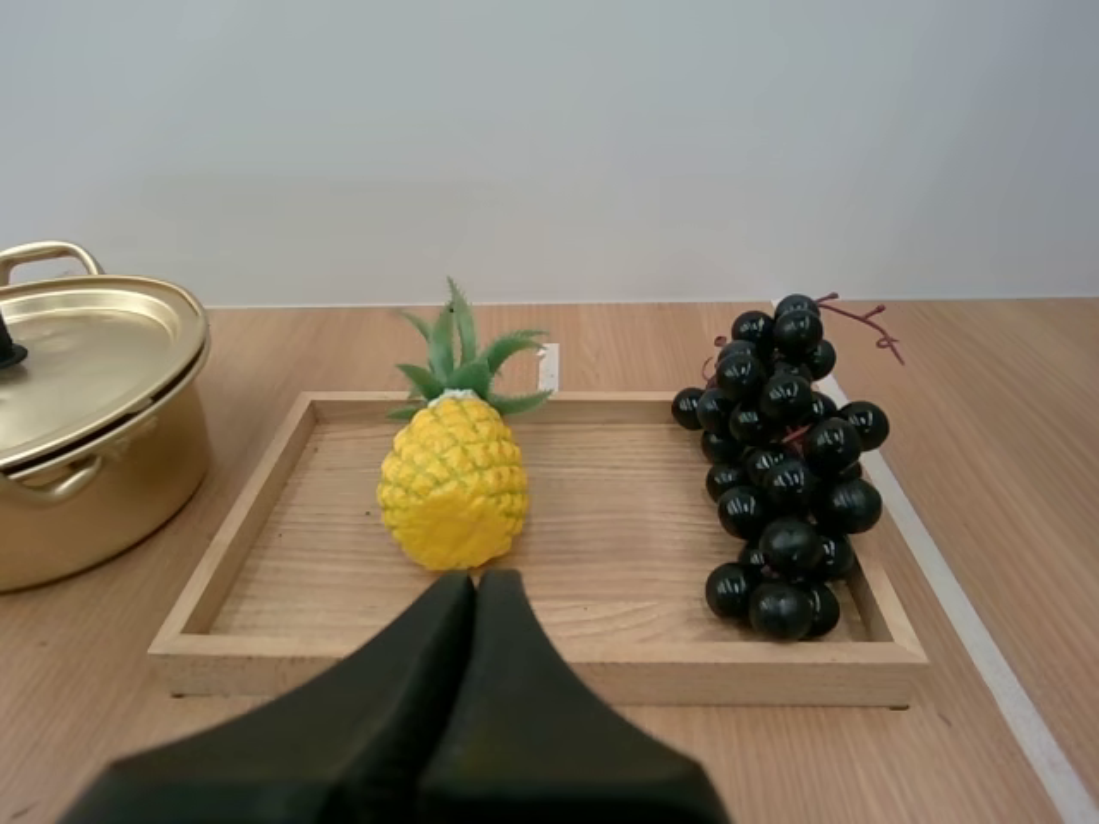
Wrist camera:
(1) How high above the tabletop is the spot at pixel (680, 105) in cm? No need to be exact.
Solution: 13 cm
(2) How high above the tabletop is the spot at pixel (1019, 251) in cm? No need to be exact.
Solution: 4 cm
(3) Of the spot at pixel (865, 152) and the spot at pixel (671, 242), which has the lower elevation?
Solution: The spot at pixel (671, 242)
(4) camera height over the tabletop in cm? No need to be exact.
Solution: 22 cm
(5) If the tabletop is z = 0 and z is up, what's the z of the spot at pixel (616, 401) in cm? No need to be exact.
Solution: 2 cm
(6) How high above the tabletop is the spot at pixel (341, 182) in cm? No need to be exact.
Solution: 9 cm
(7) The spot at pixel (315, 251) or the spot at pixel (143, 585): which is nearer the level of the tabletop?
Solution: The spot at pixel (143, 585)
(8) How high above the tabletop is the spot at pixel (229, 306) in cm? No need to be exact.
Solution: 0 cm
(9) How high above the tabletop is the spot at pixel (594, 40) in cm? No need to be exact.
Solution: 17 cm
